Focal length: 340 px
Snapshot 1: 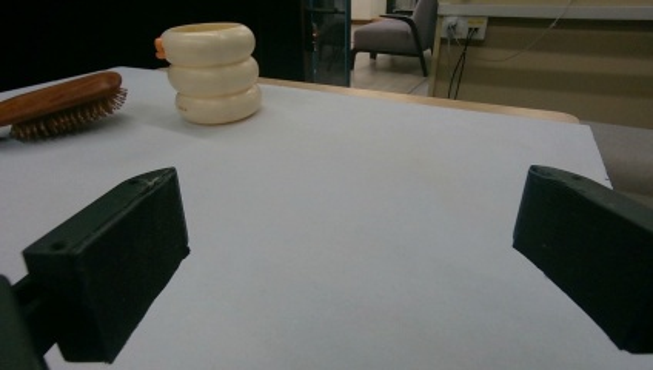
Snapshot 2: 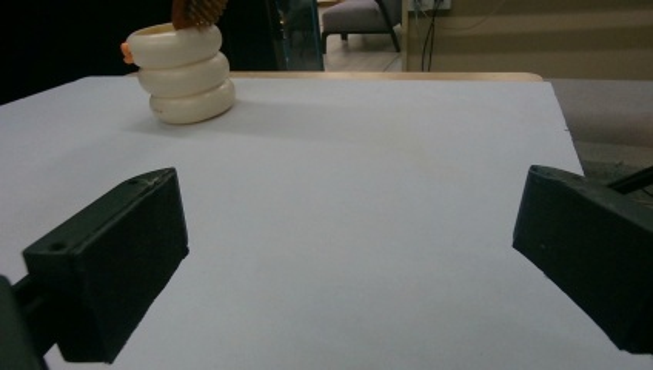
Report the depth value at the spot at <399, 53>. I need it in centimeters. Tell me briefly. Maybe 330.5 cm.
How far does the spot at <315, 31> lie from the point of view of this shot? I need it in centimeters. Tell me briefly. Close to 208.3 cm.
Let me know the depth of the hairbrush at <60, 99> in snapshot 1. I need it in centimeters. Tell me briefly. 35.0 cm from the camera.
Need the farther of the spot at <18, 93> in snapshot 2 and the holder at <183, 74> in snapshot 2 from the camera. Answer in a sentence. I'd go with the spot at <18, 93> in snapshot 2.
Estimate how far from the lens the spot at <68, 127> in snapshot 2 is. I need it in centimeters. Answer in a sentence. It's about 43.7 cm away.
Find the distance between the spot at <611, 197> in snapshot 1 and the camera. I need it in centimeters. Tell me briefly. Close to 7.1 cm.
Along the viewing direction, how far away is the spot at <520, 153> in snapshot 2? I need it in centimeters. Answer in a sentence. It's 26.1 cm away.
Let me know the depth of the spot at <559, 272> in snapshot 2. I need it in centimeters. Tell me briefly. Roughly 8.0 cm.
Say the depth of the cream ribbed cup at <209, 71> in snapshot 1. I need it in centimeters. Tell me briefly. Looks like 35.6 cm.
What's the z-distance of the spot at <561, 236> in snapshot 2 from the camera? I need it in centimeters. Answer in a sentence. The depth is 7.9 cm.
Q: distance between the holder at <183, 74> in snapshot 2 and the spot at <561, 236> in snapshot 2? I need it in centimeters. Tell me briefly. About 37.5 cm.
